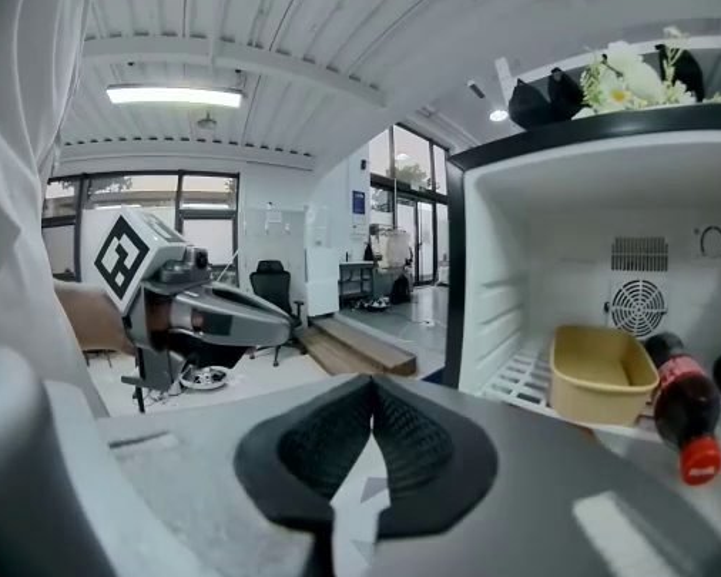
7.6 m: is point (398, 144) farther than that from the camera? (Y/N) N.
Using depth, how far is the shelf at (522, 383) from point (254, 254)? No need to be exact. 3.1 m
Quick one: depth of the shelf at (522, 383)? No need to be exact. About 0.2 m.
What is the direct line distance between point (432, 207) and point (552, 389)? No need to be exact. Just about 5.8 m.
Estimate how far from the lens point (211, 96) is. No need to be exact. 1.2 m.
